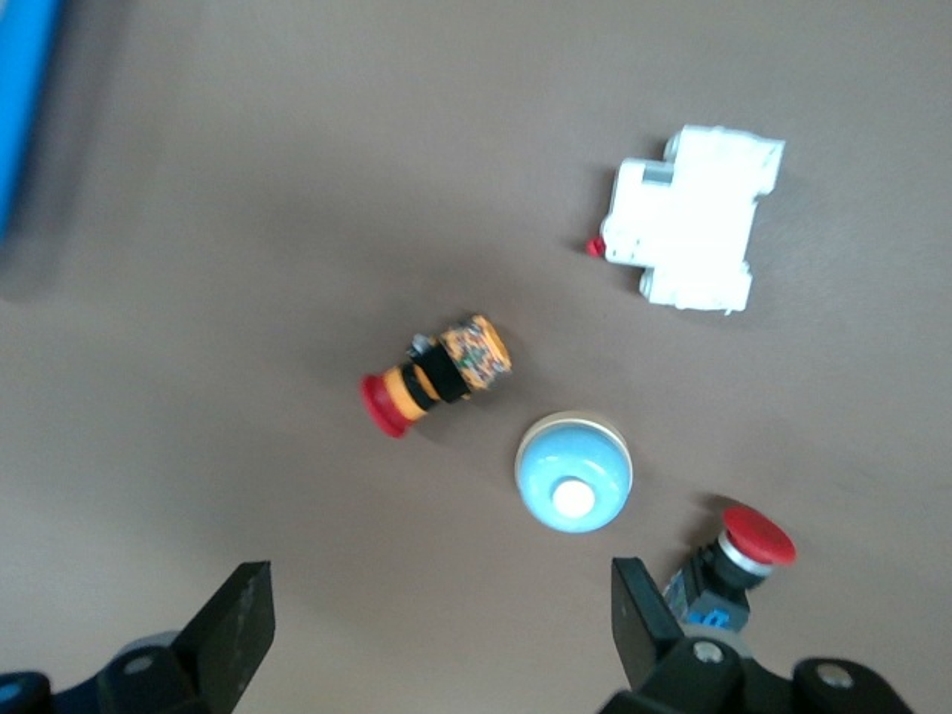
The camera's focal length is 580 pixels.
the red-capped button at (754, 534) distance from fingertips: 198 mm
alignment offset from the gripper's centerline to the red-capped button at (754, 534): right by 151 mm / down by 43 mm
